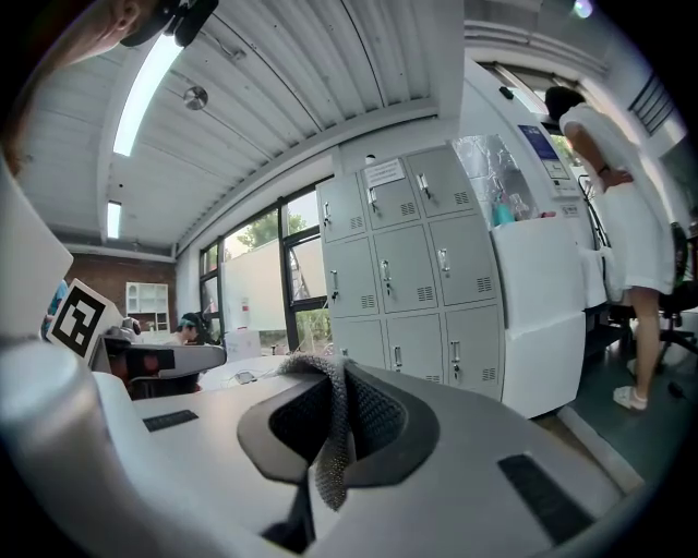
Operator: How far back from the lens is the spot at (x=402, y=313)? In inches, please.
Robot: 30.8 in
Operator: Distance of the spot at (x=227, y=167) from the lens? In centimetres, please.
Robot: 160.7 cm
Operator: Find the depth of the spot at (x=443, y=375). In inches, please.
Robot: 26.8 in
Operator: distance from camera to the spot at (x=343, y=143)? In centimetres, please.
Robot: 152.3 cm
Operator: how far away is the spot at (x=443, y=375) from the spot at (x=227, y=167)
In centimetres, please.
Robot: 297.6 cm
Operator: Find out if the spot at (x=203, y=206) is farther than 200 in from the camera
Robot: no
